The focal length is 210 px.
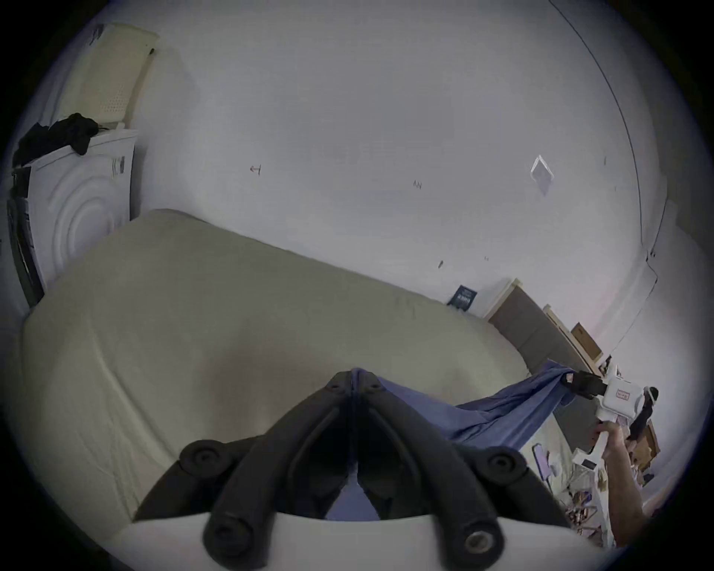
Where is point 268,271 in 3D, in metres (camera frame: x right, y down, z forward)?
(-0.296, -0.050, 0.663)

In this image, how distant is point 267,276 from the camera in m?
0.64

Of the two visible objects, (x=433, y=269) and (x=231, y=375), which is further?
(x=433, y=269)

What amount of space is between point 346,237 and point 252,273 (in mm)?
441

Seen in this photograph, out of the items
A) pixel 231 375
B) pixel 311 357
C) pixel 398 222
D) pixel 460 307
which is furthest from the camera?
pixel 460 307

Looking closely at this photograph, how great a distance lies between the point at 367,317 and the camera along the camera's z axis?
2.319 ft

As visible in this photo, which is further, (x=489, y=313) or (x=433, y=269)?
(x=489, y=313)

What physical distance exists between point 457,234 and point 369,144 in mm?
609

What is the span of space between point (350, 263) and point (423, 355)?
524mm

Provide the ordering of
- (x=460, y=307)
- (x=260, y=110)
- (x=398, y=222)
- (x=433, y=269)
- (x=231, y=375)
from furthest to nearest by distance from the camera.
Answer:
(x=460, y=307), (x=433, y=269), (x=398, y=222), (x=260, y=110), (x=231, y=375)

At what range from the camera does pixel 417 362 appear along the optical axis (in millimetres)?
622

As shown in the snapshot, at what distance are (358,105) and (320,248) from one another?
0.62 metres

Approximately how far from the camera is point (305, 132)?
2.101 feet

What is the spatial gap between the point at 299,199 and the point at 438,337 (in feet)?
2.59

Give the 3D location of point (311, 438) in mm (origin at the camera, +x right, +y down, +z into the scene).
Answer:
(-16, 54, 61)

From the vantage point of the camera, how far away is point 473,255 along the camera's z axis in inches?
41.41

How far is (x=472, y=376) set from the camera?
67.3cm

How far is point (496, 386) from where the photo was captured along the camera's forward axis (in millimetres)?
674

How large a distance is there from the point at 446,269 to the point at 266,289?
0.90 m

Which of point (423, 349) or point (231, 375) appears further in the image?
point (423, 349)

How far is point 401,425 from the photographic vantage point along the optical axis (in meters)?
0.06

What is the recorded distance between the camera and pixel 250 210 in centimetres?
77.1

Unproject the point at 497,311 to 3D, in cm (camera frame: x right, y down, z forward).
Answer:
(93.2, 16.8, 120.4)
